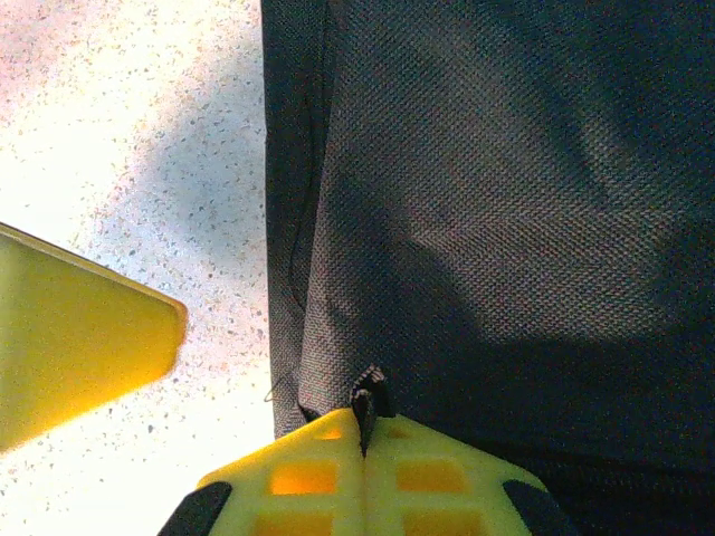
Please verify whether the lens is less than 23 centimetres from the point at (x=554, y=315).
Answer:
Yes.
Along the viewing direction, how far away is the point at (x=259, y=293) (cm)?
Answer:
22.1 centimetres.
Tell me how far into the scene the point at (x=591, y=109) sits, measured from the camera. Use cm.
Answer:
9.8 centimetres.
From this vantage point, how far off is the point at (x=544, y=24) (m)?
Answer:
0.107 metres.
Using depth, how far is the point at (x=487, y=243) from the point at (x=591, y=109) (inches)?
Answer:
1.5 inches.
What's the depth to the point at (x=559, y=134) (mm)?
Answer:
100 millimetres.
